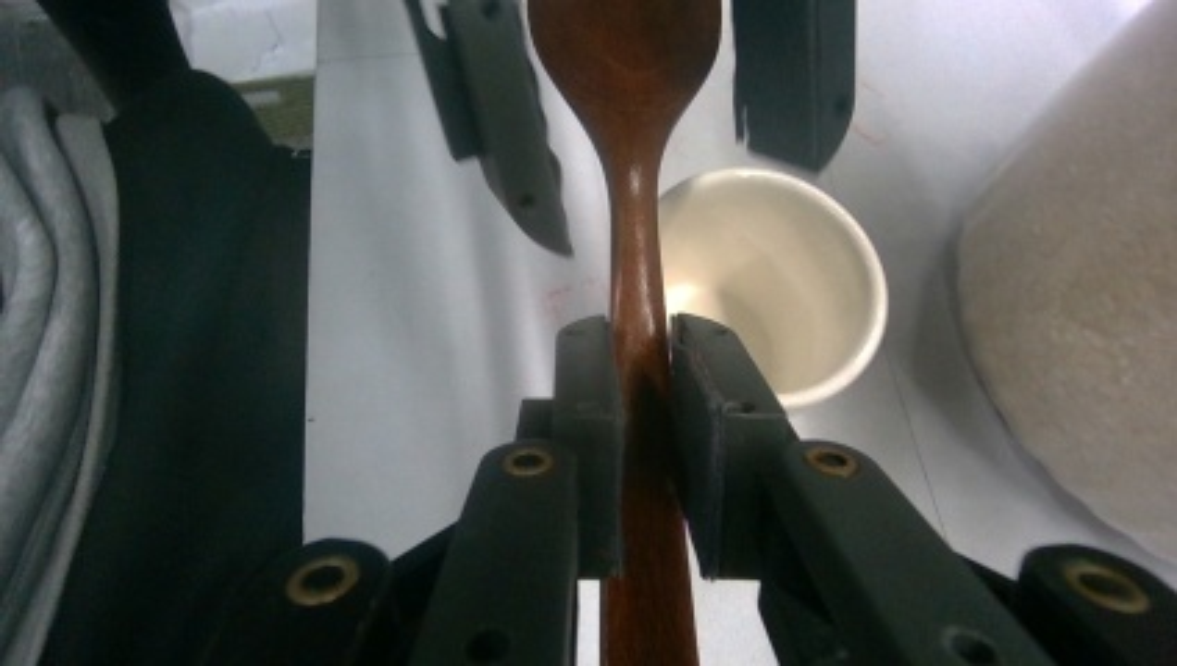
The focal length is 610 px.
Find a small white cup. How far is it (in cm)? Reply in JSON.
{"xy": [770, 259], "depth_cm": 17.5}
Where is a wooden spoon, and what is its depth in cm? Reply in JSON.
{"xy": [625, 48], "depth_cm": 11.1}
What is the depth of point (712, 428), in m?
0.07
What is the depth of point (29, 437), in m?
0.22
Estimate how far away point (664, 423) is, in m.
0.09
